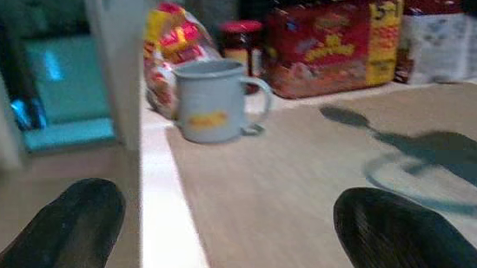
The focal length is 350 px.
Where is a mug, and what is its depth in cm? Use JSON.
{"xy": [212, 112], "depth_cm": 37.7}
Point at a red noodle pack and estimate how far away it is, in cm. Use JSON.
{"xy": [326, 37], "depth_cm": 47.1}
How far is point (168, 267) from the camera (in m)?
0.230
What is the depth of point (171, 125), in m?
0.459
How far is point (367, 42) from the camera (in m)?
0.482
